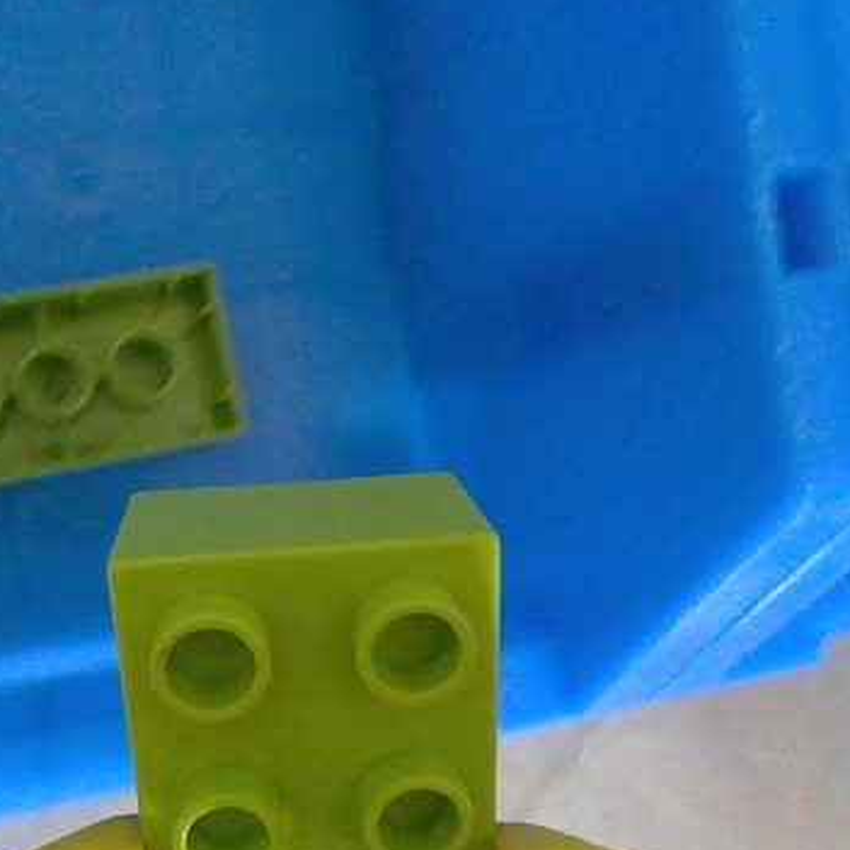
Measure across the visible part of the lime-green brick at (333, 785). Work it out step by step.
True size: about 3.0 cm
Edges: (139, 785), (492, 785)
Size in the image = 492 - 139 = 353 px
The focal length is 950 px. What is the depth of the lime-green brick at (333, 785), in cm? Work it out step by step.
Distance from the camera = focal length * true size / size in the image = 950 * 3.0 / 353 = 8.1 cm
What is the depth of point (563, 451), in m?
0.153
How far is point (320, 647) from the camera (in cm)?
7.6
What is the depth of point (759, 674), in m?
0.166
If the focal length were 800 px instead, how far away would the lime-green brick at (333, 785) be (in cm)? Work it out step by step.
Distance from the camera = focal length * true size / size in the image = 800 * 3.0 / 353 = 6.8 cm
